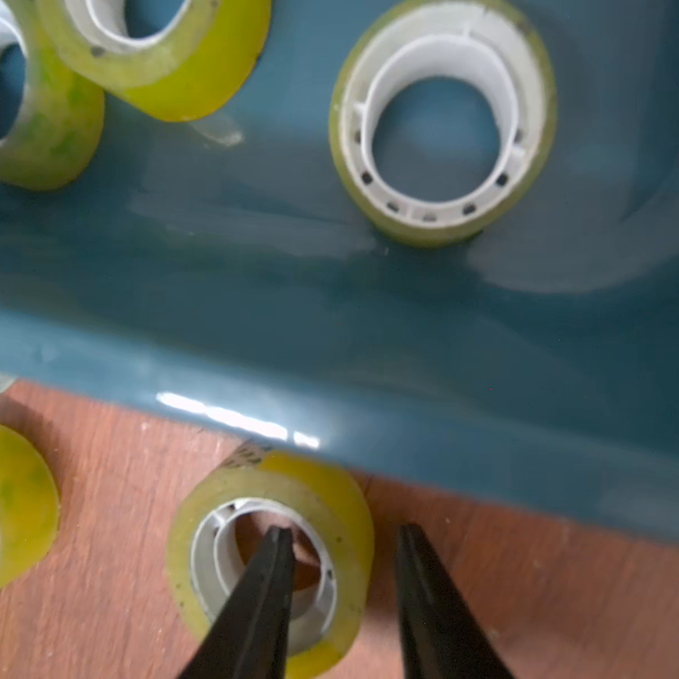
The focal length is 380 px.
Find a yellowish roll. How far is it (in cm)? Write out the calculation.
Position in the image: (179, 72)
Edges: (64, 60), (256, 60)
Apparent span = 256 - 64 = 192 px
True span ≈ 3.9 cm
Distance from the camera = focal length * true span / apparent span = 380 * 3.9 / 192 = 7.7 cm
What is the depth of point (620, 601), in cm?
8.8
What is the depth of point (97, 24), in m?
0.081
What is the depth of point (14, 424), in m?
0.118
